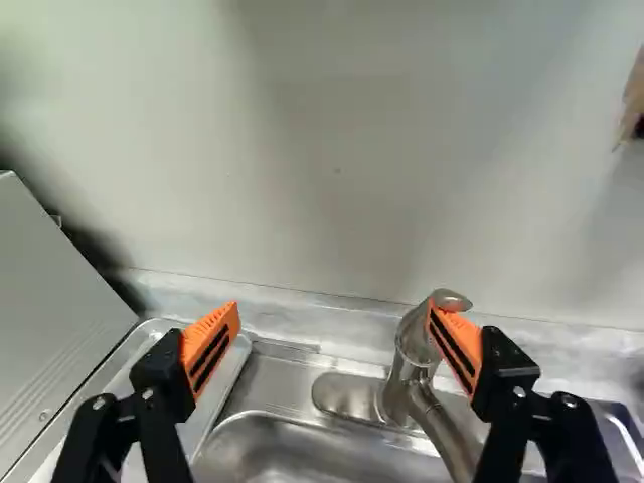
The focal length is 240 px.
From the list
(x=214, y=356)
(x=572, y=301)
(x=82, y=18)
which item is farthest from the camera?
(x=572, y=301)

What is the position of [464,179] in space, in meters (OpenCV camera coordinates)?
(0.134, -0.073, 0.240)

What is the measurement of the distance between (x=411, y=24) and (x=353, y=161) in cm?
11.3

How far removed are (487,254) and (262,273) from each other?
0.321m

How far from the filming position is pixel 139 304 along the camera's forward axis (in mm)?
482

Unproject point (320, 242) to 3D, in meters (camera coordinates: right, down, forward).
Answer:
(-0.015, -0.013, 0.329)

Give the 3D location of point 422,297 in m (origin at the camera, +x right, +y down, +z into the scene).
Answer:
(0.135, 0.067, 0.356)

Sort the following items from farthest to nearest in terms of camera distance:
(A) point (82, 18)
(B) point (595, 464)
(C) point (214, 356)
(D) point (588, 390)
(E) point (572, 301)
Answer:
(D) point (588, 390) > (E) point (572, 301) > (A) point (82, 18) > (C) point (214, 356) > (B) point (595, 464)

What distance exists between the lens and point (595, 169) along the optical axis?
0.209 meters

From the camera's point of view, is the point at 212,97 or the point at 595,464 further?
the point at 212,97

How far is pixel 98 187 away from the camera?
0.347 meters

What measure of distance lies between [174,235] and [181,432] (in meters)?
0.285

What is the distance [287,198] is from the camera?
296mm

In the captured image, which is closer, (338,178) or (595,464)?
(595,464)

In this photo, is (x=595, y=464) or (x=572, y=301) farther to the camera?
(x=572, y=301)

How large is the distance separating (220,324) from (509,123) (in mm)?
277

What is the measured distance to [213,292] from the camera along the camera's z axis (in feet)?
1.387

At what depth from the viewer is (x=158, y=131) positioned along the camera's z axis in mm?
273

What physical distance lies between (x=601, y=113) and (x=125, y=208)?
0.565m

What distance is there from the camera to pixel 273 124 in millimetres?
243

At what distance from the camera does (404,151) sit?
235 mm

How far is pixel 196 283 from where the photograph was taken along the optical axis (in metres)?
0.432

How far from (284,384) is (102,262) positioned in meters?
0.439
